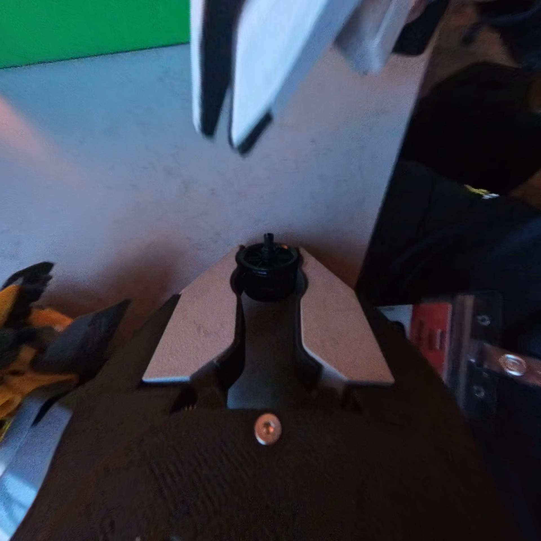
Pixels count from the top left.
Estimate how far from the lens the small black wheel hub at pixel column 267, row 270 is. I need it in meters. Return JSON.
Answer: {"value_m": 0.107}
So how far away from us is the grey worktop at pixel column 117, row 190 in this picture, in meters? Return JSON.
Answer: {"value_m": 0.176}
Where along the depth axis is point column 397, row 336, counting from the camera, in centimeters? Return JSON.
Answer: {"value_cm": 7.6}
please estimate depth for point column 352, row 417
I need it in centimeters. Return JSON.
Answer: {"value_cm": 5.2}
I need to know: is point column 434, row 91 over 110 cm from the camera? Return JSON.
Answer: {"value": false}
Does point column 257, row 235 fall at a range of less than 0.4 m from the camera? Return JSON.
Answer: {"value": true}
